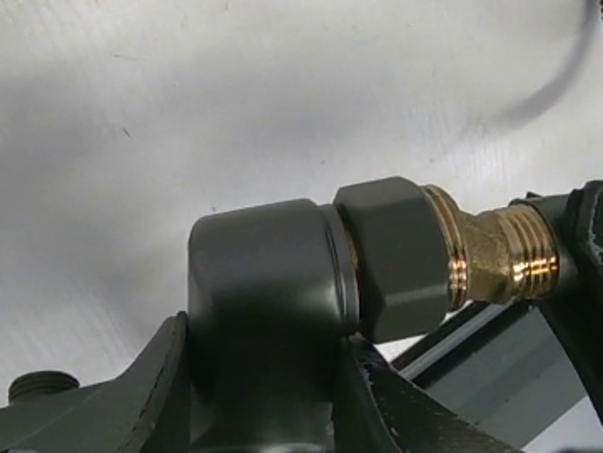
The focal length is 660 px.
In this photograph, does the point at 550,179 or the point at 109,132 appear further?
the point at 550,179

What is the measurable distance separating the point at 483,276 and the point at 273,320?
0.04 m

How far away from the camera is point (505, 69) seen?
12.36 inches

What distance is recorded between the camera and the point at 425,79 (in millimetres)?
290

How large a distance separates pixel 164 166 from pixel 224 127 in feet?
0.09

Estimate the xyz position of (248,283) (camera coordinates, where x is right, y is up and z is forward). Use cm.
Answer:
(-1.0, -1.0, 11.9)

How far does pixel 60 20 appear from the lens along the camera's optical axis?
0.654 feet

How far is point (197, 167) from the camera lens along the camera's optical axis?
9.70 inches

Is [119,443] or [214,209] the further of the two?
[214,209]

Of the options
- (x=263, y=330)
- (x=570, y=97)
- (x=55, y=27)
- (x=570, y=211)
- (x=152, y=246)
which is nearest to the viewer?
(x=263, y=330)

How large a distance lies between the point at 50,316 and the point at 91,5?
111 mm

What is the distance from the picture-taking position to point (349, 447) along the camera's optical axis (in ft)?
0.36

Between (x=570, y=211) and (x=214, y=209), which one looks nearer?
(x=570, y=211)

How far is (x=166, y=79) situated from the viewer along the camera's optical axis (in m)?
0.23

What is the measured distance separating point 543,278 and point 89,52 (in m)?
0.15

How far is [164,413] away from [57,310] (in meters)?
0.16

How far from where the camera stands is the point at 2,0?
188mm

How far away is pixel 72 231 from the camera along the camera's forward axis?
0.751ft

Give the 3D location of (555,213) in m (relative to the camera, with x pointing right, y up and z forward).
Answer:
(0.055, 0.003, 0.144)

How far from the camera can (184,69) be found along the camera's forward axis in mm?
228

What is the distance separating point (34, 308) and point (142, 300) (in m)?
0.04

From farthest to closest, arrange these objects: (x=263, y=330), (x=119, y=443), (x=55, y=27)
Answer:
(x=55, y=27)
(x=263, y=330)
(x=119, y=443)

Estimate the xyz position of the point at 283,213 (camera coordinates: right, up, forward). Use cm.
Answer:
(-0.4, 0.2, 12.7)
